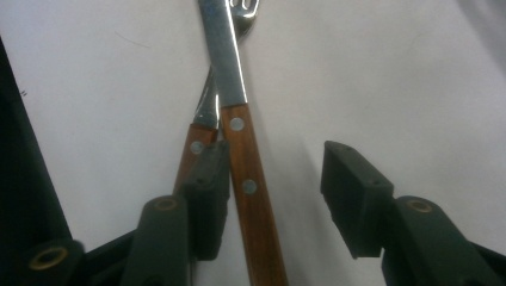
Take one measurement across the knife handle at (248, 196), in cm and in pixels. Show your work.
Actual size ≈ 1.4 cm
Opposite edges: (236, 199), (268, 193)
Apparent size = √((268 − 236)² + (199 − 193)²) = 33 px
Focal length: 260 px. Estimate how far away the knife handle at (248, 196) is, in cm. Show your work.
Distance = focal length × actual size ÷ apparent size = 260 × 1.4 ÷ 33 = 11.0 cm
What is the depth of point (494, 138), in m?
0.12
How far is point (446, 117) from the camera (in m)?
0.12
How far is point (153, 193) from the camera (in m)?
0.12
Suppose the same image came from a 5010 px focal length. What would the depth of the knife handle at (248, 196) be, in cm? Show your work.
Distance = focal length × actual size ÷ apparent size = 5010 × 1.4 ÷ 33 = 212.5 cm
